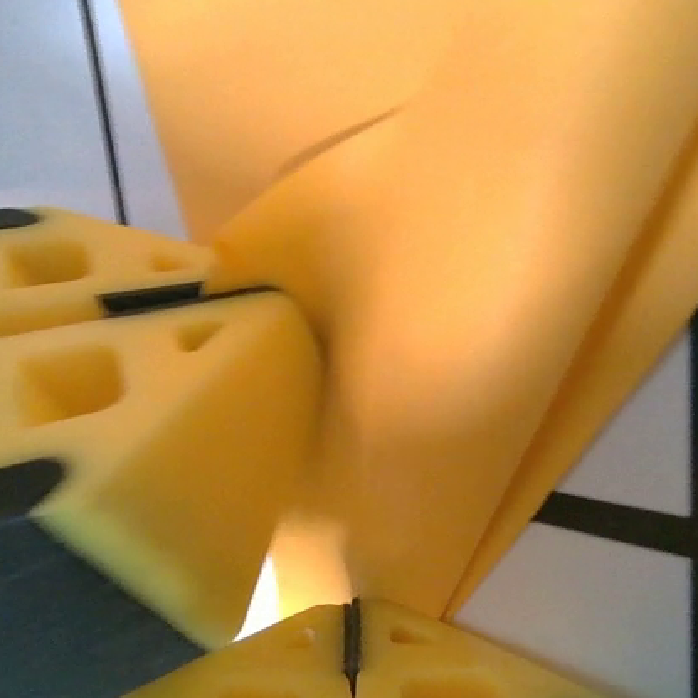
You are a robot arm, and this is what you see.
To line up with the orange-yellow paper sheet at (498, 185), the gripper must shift right.
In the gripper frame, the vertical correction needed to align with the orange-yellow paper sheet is 6.2 cm up.
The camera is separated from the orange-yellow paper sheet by 6.2 cm.
